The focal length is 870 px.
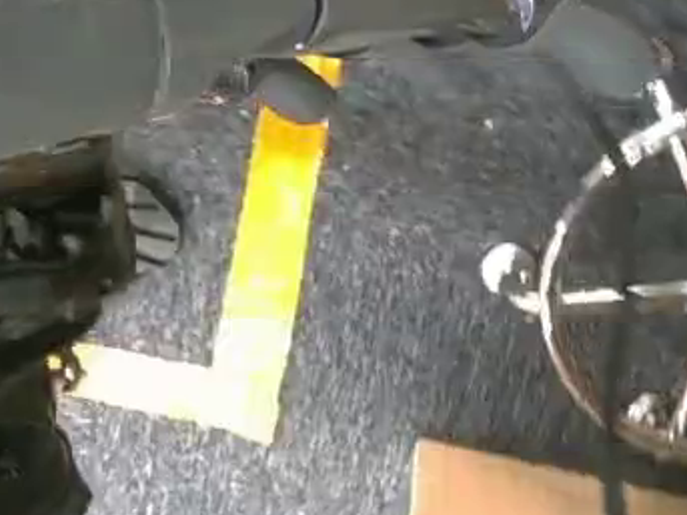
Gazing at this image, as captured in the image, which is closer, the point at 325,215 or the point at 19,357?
the point at 19,357

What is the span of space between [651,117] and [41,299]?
521 millimetres

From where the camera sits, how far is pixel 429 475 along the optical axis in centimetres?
78.2

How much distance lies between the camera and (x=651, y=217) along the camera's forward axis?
72.9 centimetres

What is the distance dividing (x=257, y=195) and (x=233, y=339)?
139 mm

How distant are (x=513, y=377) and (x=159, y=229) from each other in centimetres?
34.1

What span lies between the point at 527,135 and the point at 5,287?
487mm

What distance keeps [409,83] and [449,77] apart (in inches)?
1.29

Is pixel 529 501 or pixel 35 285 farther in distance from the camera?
pixel 529 501

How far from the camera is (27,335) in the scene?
1.132 feet

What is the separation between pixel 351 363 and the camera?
2.631 feet

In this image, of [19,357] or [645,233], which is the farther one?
[645,233]

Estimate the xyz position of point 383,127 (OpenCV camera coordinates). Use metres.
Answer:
(0.035, -0.107, 0.720)

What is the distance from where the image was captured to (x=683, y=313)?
0.746 metres

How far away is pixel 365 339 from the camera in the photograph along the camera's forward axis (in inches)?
31.17

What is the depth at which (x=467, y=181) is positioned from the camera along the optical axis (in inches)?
28.71

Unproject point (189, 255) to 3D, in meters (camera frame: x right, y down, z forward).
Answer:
(-0.131, -0.002, 0.776)

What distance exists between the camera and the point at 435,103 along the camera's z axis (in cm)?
70.9

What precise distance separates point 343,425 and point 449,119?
0.308 meters

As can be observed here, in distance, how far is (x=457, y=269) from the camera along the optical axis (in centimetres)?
75.9

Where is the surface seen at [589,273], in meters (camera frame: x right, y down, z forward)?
(0.217, 0.014, 0.745)
